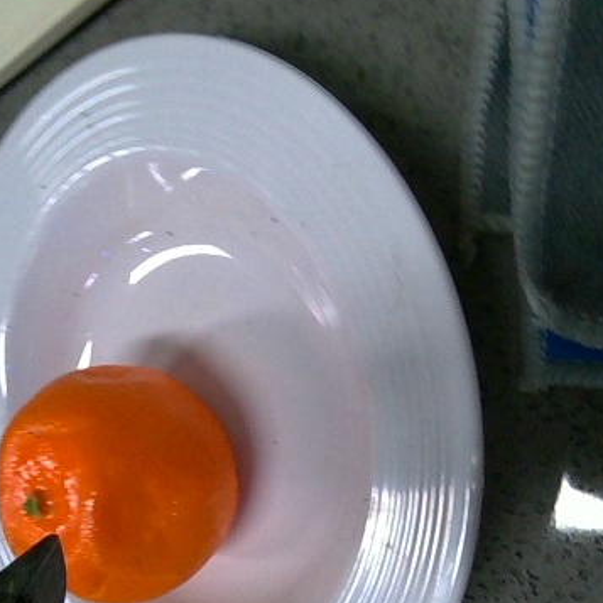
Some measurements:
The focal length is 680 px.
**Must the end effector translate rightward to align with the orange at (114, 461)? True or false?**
False

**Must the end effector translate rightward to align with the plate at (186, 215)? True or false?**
False

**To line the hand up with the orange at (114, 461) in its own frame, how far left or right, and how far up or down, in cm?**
left by 5 and down by 4

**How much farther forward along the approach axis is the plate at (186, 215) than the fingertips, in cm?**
14

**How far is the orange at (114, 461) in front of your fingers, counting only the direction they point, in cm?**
7

